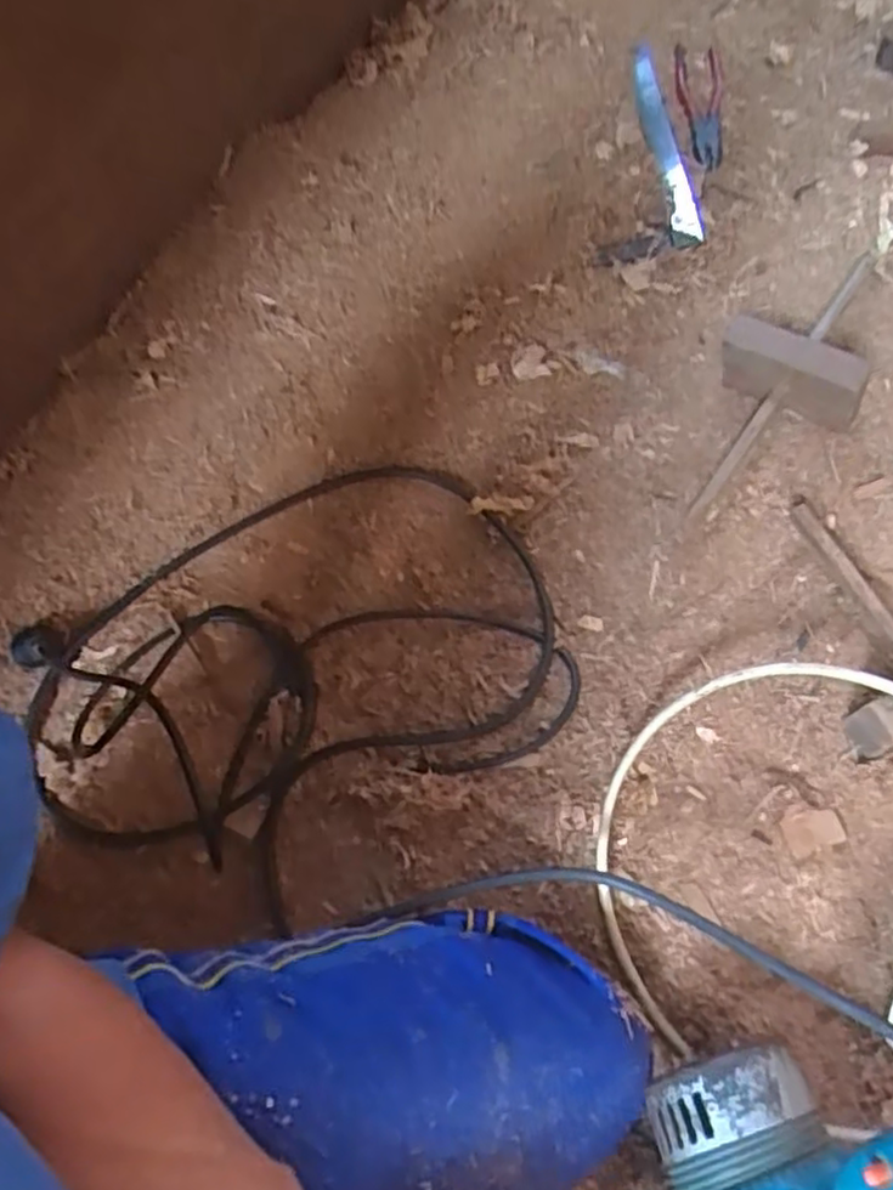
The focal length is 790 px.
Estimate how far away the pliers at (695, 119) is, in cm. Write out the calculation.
Edges: (708, 48), (711, 172)
True size parallel to the image plane ≈ 14.6 cm
Size in the image = √((711 - 708)² + (172 - 48)²) = 124 px
Distance = focal length × true size / size in the image = 790 × 14.6 / 124 = 93.0 cm
